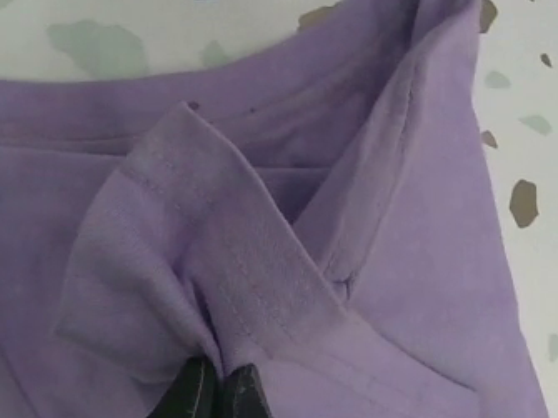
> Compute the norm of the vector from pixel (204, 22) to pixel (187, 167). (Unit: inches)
Roughly 3.0 in.
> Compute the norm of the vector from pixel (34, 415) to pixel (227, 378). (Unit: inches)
Roughly 3.9 in.
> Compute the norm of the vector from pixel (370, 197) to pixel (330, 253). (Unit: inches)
Roughly 0.9 in.
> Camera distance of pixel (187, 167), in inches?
Depth: 6.6 in.
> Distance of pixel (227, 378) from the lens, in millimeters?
130 mm.
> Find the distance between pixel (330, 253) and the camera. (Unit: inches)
Looks like 8.1 in.
